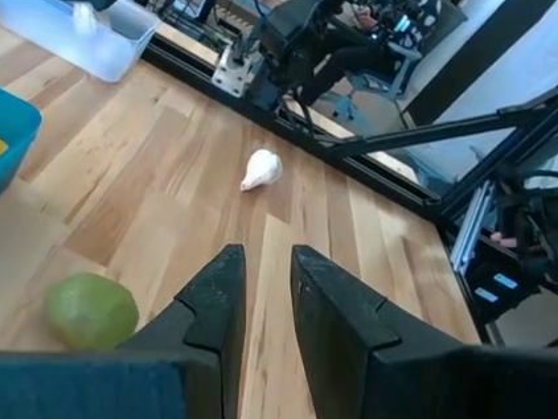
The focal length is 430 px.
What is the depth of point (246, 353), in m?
0.347
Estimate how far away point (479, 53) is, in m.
3.463
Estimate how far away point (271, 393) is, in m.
0.331
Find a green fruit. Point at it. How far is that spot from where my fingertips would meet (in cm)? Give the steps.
Where the fingertips would meet: pixel (272, 267), depth ≈ 11.0 cm
Green fruit: pixel (90, 305), depth ≈ 26.6 cm
Forward = object depth - fingertip depth = 26.6 - 11.0 = 15.6 cm
Right of the fingertips ≈ -9.9 cm
Down from the fingertips ≈ 5.1 cm
Total distance = sqrt(forward^2 + right^2 + down^2) = sqrt(15.6^2 + (-9.9)^2 + 5.1^2) = 19.2 cm
